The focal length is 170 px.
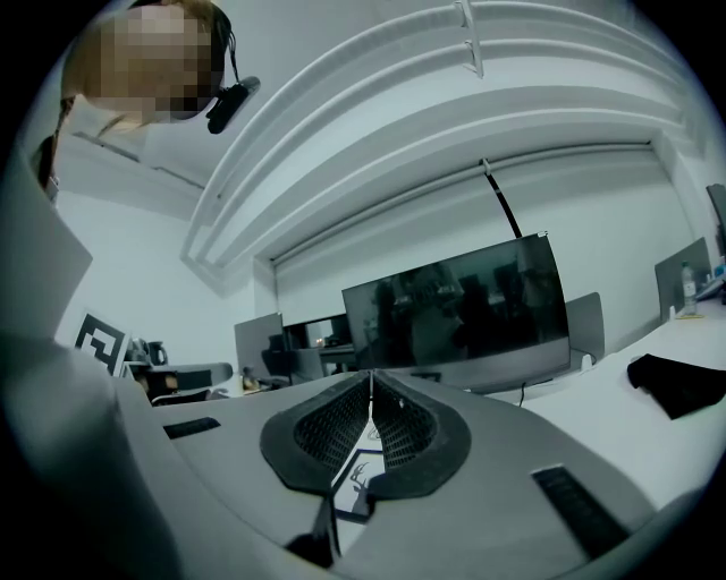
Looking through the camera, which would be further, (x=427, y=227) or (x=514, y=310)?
(x=427, y=227)

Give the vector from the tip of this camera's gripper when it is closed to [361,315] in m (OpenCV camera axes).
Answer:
(-0.017, 0.025, 0.414)

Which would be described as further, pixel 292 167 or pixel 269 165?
pixel 292 167

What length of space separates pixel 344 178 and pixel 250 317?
4.180 feet

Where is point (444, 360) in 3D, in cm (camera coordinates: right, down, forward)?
(19.7, 18.7, 41.1)

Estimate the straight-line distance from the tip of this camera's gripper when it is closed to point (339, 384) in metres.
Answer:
0.023

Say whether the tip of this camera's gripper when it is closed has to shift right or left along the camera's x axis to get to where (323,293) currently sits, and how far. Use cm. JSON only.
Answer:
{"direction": "left", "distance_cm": 30.4}

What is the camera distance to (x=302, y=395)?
0.070 metres

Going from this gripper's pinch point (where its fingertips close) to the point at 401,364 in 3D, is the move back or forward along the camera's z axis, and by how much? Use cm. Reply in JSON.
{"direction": "forward", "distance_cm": 35.5}

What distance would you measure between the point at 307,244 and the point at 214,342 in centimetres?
149.6

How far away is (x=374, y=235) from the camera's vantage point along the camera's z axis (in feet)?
3.299

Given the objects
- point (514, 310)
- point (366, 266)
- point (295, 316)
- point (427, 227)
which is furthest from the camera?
point (295, 316)

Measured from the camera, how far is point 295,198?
1035 millimetres

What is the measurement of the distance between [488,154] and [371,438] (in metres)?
1.327

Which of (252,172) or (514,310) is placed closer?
(514,310)

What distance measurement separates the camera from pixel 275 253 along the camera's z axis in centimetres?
133.6

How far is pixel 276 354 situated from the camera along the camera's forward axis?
2.529 feet

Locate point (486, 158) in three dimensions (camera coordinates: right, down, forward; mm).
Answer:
(624, -707, 668)

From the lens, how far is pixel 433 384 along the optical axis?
3.19 inches

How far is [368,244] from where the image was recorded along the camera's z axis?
1.023 m

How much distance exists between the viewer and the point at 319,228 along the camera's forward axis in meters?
1.134

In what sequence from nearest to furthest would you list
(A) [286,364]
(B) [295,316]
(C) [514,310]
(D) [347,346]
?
(C) [514,310] < (A) [286,364] < (D) [347,346] < (B) [295,316]

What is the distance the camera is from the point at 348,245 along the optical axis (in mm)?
1088

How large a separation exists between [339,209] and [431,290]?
0.822m

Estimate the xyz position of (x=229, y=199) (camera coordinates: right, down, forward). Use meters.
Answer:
(-0.980, -0.635, 0.920)

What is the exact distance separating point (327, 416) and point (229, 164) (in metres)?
1.207

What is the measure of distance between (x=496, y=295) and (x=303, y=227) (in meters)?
1.142
